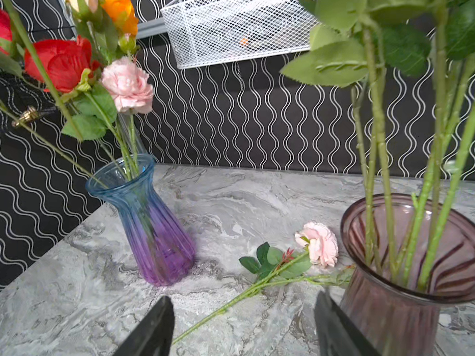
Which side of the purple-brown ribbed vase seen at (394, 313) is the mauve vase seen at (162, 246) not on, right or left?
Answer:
right
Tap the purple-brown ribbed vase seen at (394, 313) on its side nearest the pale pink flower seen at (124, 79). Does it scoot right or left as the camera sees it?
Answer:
right
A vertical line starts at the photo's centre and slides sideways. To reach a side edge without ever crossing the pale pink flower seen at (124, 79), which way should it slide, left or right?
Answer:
right
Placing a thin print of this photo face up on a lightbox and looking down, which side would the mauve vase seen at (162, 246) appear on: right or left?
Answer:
left
